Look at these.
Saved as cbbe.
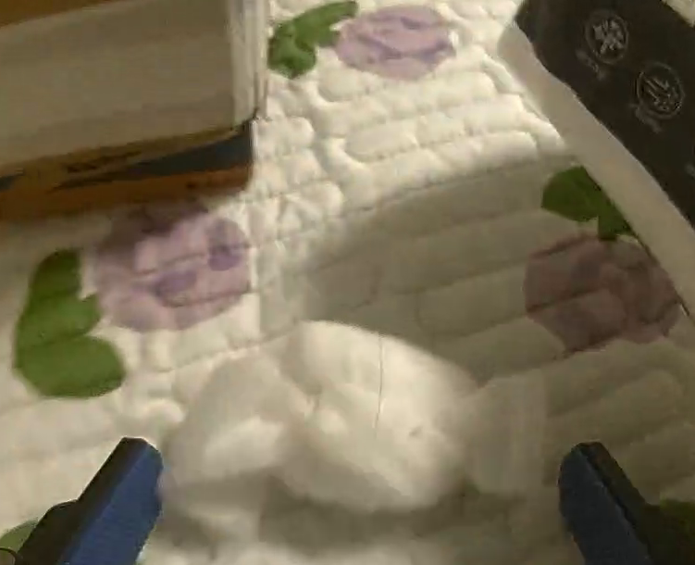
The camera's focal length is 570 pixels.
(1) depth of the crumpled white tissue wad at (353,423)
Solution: ~10.3 cm
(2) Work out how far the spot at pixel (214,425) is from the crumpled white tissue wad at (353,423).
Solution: ~2.7 cm
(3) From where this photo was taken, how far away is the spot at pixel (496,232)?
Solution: ~14.8 cm
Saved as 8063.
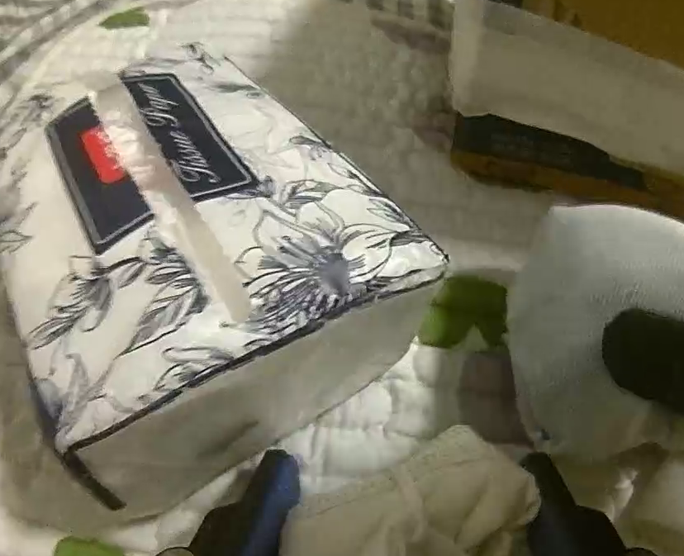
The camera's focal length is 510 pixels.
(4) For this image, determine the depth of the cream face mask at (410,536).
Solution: ~9.2 cm
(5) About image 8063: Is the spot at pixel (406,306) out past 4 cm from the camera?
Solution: Yep
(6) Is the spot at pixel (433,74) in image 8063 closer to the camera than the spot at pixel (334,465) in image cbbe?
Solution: Nope
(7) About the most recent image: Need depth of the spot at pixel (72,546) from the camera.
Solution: ~10.0 cm
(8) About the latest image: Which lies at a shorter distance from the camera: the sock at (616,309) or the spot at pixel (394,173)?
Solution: The sock at (616,309)
